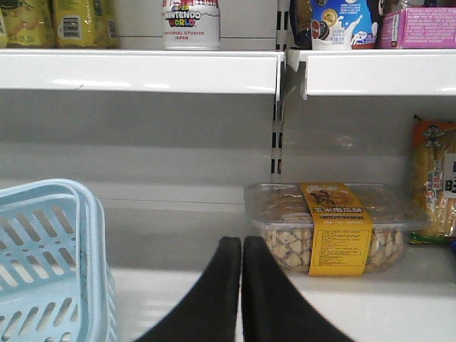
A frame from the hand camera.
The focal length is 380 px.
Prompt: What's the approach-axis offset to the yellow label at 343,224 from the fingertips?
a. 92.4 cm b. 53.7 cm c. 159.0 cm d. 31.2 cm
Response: d

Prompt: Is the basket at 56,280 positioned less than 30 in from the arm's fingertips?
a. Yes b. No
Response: a

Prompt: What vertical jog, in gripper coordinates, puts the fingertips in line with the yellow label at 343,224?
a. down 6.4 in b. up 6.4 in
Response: a

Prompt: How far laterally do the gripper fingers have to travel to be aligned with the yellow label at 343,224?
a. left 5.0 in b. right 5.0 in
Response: b

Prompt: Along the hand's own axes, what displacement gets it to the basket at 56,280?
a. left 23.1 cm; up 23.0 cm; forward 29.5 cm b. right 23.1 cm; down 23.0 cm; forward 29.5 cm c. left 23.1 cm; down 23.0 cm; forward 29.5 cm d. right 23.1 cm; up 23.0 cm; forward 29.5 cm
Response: c

